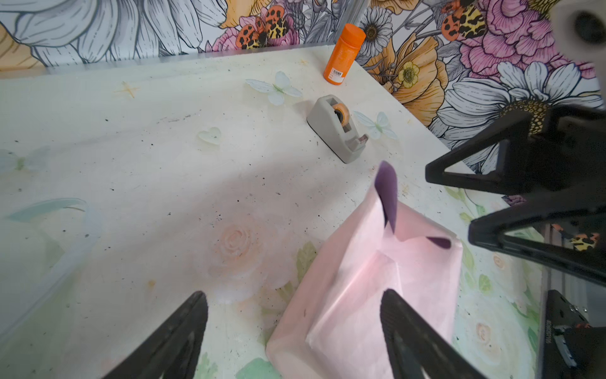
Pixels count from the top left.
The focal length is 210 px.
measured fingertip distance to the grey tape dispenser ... 32.5 cm.
